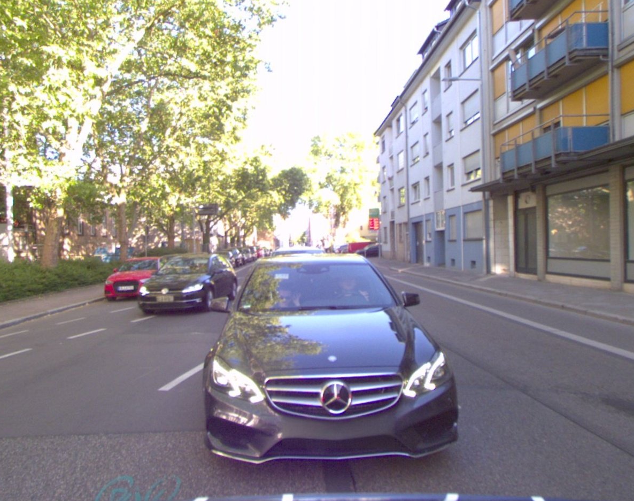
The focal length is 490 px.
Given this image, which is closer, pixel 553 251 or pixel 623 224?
pixel 623 224

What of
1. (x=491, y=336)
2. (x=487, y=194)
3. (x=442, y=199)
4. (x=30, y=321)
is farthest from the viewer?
(x=442, y=199)

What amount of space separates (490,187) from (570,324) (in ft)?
33.2

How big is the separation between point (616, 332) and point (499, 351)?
10.4ft

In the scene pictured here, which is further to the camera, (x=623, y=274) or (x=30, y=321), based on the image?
(x=623, y=274)

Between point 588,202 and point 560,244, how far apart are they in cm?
172

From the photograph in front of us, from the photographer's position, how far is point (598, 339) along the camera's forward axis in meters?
8.76

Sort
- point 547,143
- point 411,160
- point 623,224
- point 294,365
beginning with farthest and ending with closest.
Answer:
point 411,160 > point 547,143 > point 623,224 > point 294,365

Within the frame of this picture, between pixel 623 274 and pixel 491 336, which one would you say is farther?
pixel 623 274

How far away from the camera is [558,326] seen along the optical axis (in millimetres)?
10196

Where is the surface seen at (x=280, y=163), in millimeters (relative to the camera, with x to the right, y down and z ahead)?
(-4315, -9700, 54227)

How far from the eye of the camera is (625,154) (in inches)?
474

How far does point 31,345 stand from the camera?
29.4 ft

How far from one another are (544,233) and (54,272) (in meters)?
17.8

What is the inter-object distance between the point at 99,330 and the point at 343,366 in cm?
874

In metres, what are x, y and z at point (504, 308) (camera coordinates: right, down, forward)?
(4.81, 1.49, 12.93)

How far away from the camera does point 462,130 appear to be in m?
25.0

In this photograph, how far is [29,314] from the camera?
42.7 feet

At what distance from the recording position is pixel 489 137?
21.7 metres

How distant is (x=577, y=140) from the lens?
44.1 ft

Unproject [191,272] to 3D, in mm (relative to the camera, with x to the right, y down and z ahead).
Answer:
(-3874, 670, 14606)

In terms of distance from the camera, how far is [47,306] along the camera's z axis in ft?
47.8

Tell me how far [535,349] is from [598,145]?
8.17 meters
